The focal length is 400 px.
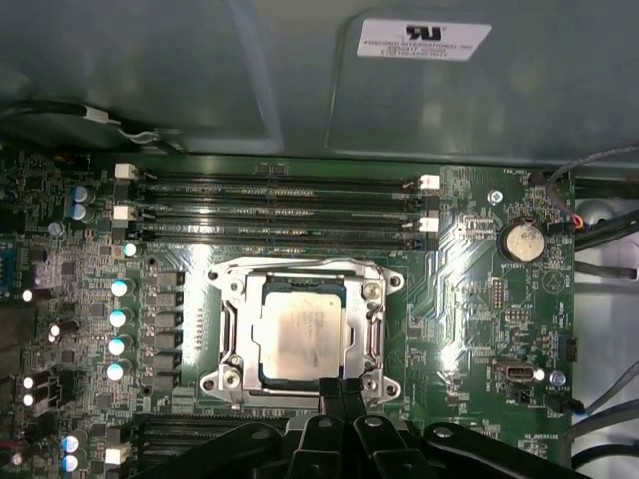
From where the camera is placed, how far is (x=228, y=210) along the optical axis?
203 mm

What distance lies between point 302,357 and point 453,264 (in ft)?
0.301

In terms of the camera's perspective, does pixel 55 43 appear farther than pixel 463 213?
No

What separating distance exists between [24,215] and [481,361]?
249 millimetres

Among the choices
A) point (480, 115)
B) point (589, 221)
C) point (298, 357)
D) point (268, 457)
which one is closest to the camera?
point (268, 457)

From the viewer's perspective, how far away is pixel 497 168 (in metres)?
0.210

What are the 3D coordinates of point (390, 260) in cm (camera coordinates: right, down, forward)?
(3.8, 0.9, 20.6)

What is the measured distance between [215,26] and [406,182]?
129 millimetres

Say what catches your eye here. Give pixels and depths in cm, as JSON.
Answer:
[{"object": "coin battery", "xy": [521, 239], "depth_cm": 20.3}, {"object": "cpu cover", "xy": [300, 271], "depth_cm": 20.3}]

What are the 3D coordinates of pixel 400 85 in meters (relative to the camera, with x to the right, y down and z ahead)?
(0.026, -0.050, 0.123)

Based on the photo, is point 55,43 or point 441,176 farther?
point 441,176

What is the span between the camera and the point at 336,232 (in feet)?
0.671

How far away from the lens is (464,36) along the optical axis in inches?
3.73

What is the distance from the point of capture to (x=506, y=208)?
209 millimetres

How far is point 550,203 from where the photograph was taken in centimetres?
21.0

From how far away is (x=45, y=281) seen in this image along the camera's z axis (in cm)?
20.1

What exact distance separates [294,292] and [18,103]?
0.444 feet

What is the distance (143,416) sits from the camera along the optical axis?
197 mm
